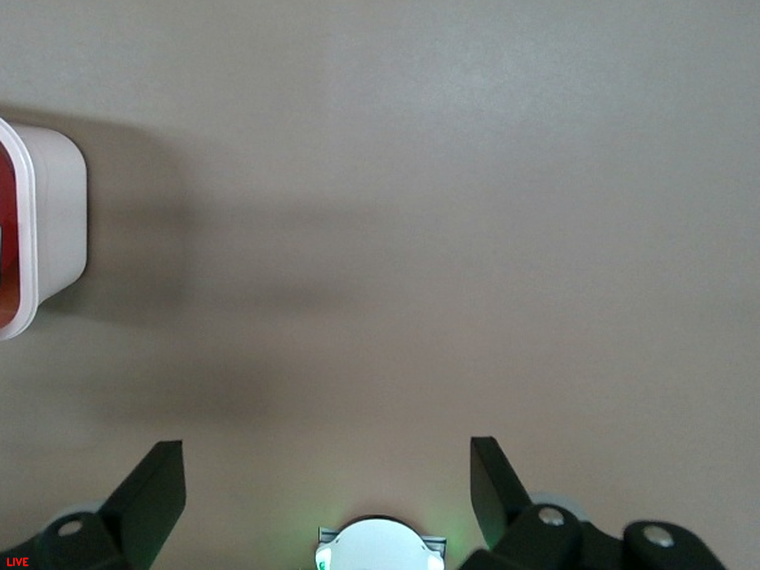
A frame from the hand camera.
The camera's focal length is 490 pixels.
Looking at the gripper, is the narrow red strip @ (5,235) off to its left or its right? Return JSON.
{"answer": "left"}
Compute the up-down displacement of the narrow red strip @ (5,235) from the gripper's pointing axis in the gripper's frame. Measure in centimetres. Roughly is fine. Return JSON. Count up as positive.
{"up_cm": 6}
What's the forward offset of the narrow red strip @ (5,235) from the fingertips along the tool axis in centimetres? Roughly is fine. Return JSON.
{"answer_cm": 30}
